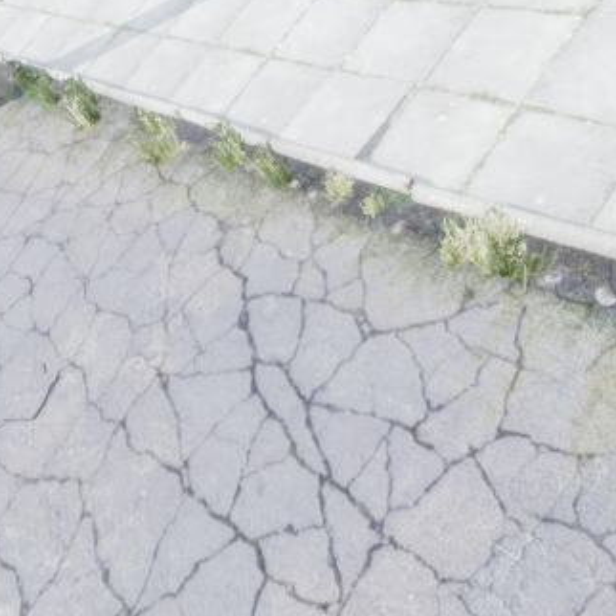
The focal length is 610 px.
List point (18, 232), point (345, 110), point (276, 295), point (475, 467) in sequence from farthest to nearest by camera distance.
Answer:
point (18, 232) > point (345, 110) > point (276, 295) > point (475, 467)

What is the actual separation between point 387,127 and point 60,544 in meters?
4.55

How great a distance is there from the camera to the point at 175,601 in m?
4.15

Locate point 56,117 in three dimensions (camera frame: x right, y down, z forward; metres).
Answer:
(-3.37, -2.50, 8.24)

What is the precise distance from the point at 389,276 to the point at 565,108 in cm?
186

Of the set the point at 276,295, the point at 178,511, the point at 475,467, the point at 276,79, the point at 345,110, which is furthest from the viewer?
the point at 276,79

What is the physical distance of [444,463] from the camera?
3.93 m

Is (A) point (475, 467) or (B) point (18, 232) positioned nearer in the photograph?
(A) point (475, 467)

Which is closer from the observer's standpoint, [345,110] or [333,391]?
[333,391]

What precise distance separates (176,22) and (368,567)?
23.6 feet

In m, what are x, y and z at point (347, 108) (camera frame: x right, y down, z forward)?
(0.35, -1.84, 5.93)

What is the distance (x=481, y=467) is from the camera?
3831 millimetres

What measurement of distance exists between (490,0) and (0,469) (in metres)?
6.25

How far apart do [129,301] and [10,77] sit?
18.6 ft

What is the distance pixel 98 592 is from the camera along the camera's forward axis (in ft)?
14.5

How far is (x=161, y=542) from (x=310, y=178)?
11.1ft

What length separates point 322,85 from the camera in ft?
20.8

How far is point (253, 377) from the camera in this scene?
15.9 ft

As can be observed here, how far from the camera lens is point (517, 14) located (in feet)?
18.8

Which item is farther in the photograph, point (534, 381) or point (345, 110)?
point (345, 110)

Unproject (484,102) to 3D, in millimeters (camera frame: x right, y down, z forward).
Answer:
(1464, -1690, 5355)

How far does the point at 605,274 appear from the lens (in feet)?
13.7

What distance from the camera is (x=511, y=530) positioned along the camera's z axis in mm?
3577
